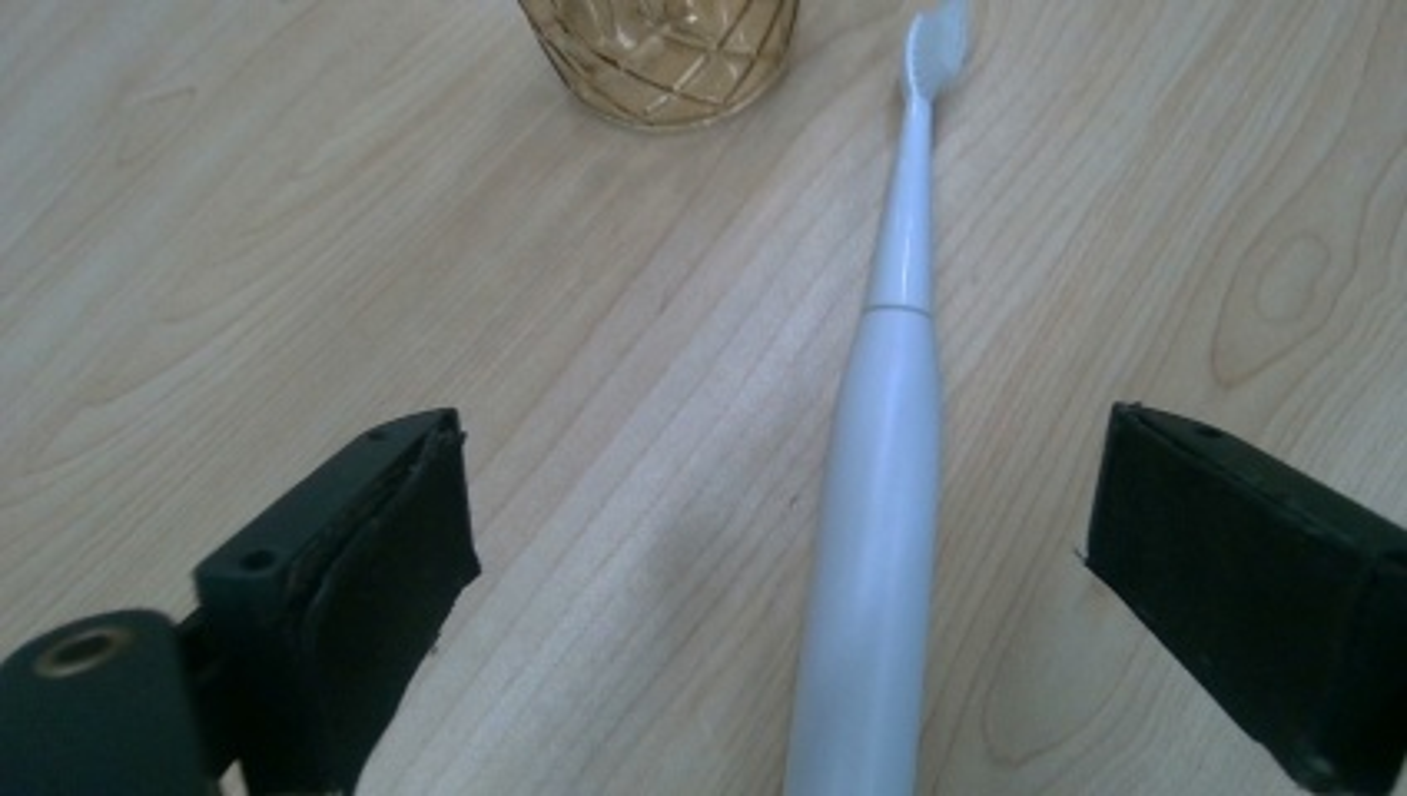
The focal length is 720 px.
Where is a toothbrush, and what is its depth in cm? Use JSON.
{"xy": [857, 714], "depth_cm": 14.2}
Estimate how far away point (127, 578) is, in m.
0.18
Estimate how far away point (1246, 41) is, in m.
0.18
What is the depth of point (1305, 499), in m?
0.07
